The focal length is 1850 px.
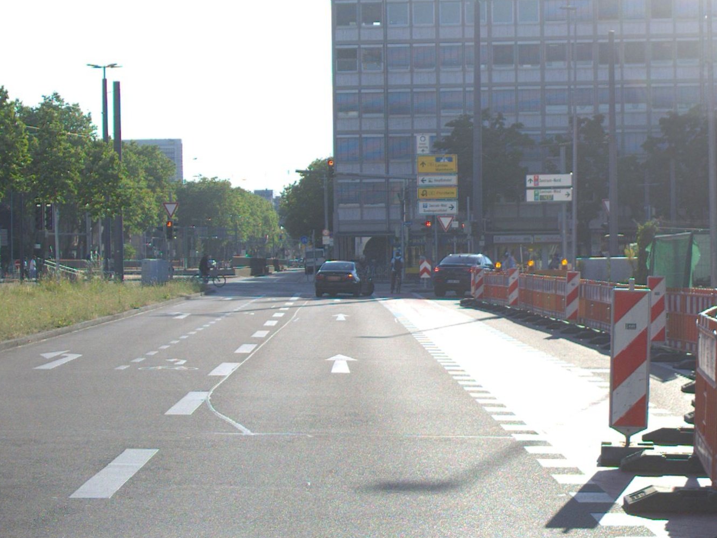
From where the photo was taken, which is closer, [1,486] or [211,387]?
[1,486]

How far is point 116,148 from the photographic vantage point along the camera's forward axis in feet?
213

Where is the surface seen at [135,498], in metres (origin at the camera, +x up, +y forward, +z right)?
(-1.44, 11.67, -1.40)

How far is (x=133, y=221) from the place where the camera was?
240 ft

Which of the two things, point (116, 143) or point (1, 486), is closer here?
point (1, 486)

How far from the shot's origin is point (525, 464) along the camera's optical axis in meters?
14.0

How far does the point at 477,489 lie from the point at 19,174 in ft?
112

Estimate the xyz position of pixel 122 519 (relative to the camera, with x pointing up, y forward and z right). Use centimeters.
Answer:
(-144, 1072, -136)

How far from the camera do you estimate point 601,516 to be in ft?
36.6

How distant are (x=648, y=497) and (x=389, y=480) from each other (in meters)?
1.89

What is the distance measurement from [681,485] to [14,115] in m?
34.5

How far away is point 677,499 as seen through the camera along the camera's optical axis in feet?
36.1

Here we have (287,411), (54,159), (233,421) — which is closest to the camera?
(233,421)

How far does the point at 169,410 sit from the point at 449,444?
3.74 metres

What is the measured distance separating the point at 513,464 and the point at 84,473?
3.22 meters

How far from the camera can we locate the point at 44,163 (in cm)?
4559

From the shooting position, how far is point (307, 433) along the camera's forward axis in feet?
53.2

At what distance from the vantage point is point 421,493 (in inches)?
478

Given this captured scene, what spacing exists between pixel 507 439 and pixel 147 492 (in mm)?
4742

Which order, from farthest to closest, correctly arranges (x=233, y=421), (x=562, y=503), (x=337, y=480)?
1. (x=233, y=421)
2. (x=337, y=480)
3. (x=562, y=503)

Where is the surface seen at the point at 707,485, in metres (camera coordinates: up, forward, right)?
(-1.51, 12.94, 2.44)

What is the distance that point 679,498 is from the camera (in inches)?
437

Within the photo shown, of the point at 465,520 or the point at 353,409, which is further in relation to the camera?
the point at 353,409
